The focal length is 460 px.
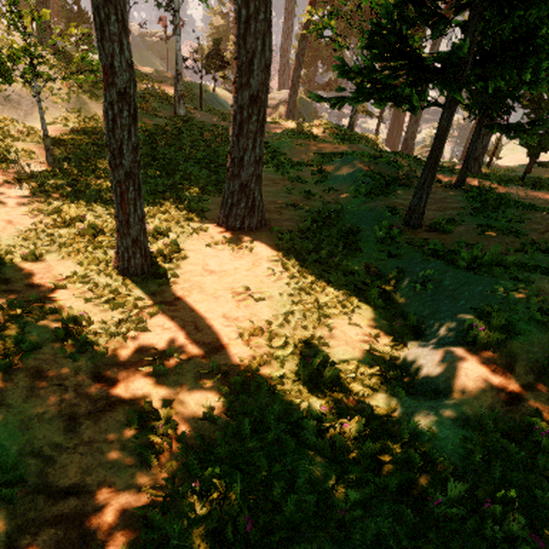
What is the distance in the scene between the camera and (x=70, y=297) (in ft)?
30.5

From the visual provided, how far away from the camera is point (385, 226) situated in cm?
1304

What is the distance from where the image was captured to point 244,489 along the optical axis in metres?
5.18

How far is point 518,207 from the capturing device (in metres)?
16.1

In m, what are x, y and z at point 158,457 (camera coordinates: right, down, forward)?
(-1.51, 2.39, 5.67)

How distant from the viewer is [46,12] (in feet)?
56.4

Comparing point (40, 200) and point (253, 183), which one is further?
point (40, 200)

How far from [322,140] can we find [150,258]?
615 inches

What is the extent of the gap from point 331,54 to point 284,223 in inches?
2172

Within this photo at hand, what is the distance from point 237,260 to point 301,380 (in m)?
4.87

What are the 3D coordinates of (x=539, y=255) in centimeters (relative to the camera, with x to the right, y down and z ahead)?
(679, -41, 1189)

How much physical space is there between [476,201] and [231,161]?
9.39 m

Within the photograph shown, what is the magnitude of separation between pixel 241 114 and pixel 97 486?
31.2 feet

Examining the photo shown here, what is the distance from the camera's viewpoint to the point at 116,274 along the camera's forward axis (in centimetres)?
1028

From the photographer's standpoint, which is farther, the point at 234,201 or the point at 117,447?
the point at 234,201

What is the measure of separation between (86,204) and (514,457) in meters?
12.7

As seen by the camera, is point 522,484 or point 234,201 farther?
point 234,201

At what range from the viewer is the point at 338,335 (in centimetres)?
869

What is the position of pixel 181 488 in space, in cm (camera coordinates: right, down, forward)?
(-111, 257, 515)

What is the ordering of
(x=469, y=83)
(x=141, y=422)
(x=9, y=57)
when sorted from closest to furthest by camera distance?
1. (x=141, y=422)
2. (x=469, y=83)
3. (x=9, y=57)

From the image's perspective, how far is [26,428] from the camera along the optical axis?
6004 millimetres

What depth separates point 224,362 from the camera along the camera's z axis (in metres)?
7.59

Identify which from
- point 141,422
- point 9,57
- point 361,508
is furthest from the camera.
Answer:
point 9,57
